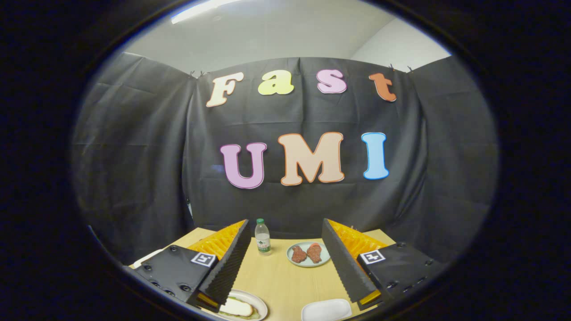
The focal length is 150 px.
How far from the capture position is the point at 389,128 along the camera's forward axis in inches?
30.10

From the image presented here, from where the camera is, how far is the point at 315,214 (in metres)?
0.840

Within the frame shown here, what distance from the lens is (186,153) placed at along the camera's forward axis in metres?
0.850

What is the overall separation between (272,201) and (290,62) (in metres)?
1.168

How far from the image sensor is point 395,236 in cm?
75.4

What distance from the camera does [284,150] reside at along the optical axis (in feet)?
2.786

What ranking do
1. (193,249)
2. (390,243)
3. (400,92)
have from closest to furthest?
1. (193,249)
2. (390,243)
3. (400,92)

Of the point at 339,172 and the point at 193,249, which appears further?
the point at 339,172

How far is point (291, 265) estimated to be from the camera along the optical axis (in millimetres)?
504

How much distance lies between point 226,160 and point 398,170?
1.113 m

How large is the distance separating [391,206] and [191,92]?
1806 millimetres

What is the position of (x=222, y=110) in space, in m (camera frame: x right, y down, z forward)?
(-0.473, -0.450, 0.885)

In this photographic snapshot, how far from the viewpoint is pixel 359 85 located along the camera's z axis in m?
0.783

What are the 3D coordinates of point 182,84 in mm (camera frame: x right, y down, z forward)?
(-880, -768, 758)

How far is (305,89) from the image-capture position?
2.743 ft

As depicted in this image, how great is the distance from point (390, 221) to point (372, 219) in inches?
6.57

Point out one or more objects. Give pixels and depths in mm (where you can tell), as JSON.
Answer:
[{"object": "small water bottle", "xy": [262, 237]}, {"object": "white tray", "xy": [326, 310]}, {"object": "pale round dish", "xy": [308, 254], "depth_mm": 569}, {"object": "round plate", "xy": [261, 304]}, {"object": "wooden table", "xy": [281, 281]}]

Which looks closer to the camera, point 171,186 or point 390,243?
point 390,243
